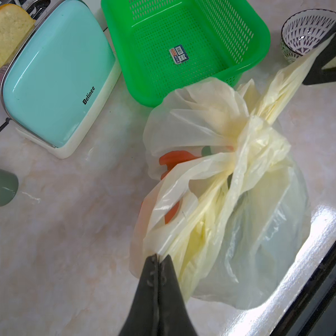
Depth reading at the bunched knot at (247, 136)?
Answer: About 117 mm
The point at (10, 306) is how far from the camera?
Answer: About 348 mm
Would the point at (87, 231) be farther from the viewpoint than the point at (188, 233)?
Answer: Yes
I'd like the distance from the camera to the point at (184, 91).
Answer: About 163 mm
